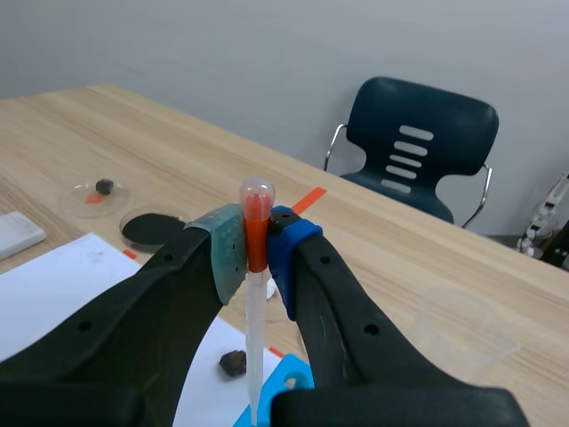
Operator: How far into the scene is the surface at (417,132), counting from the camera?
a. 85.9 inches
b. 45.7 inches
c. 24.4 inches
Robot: b. 45.7 inches
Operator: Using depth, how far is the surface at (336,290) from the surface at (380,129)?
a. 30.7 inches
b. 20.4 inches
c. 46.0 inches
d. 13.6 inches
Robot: c. 46.0 inches
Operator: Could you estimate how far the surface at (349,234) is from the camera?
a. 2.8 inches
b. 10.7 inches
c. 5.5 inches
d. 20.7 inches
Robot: d. 20.7 inches
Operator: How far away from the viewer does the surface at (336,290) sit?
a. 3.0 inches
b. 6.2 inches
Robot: a. 3.0 inches
